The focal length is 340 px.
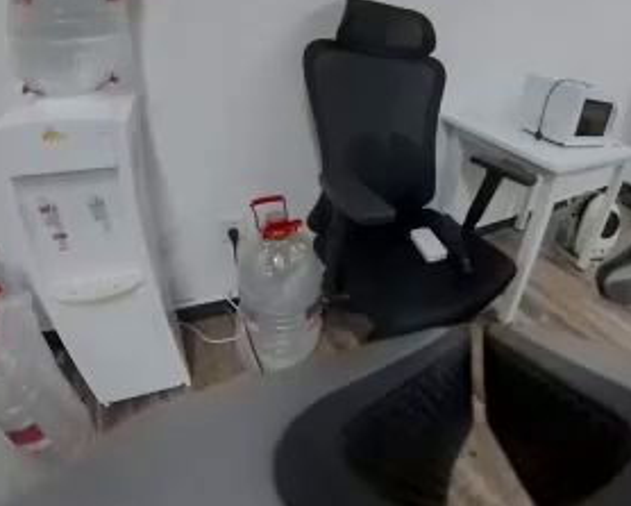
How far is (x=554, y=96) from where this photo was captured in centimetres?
92.1

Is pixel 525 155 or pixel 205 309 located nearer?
pixel 525 155

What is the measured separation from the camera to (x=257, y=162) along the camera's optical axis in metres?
1.109

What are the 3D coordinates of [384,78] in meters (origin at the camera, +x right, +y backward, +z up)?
(0.180, -0.939, 0.522)

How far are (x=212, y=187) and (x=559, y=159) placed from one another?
1.138 metres

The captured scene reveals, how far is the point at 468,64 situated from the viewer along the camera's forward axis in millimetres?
1081

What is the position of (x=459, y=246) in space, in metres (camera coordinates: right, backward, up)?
(0.427, -0.991, 0.009)

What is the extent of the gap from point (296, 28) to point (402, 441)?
106.1 centimetres

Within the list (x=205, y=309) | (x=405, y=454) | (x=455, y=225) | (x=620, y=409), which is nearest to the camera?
(x=620, y=409)

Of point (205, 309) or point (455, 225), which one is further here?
point (205, 309)

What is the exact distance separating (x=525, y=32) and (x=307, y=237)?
1225mm

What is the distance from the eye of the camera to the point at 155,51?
844 millimetres

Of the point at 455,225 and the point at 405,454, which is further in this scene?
the point at 455,225

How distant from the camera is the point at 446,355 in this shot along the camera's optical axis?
94mm

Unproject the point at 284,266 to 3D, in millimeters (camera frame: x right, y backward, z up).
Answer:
(-92, -1110, -41)

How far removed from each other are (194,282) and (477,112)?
1.265 m

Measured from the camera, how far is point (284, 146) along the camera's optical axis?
3.611 feet

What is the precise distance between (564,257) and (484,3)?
148.3 cm

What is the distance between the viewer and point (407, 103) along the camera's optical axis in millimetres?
989

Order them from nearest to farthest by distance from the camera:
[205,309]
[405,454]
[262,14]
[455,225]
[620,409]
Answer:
[620,409] < [405,454] < [262,14] < [455,225] < [205,309]

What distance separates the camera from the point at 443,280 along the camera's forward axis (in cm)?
91.4

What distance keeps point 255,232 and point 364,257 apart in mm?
324

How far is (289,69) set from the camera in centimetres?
96.2
